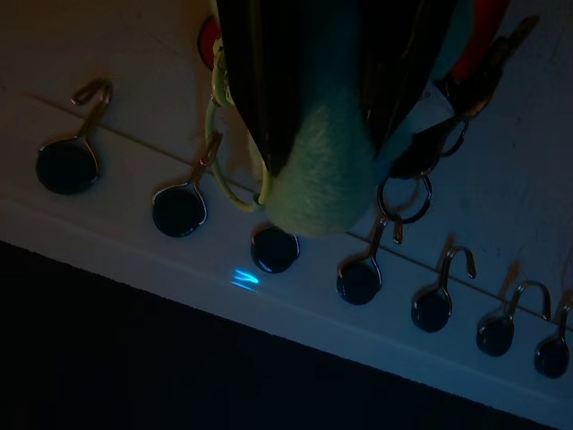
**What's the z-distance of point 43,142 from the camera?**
approximately 13.5 cm

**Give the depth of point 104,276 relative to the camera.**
approximately 15.0 cm

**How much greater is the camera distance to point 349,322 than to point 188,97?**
approximately 3.0 cm

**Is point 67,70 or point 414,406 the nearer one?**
point 67,70

